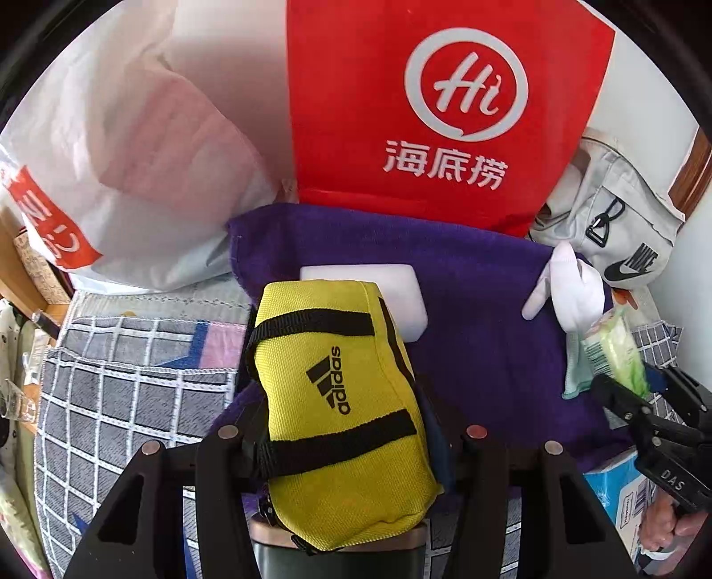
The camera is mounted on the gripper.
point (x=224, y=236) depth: 7.0 inches
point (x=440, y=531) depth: 5.1 inches
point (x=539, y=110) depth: 4.6 inches
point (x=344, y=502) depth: 2.7 inches
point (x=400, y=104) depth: 5.3 inches
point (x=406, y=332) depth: 6.9 inches
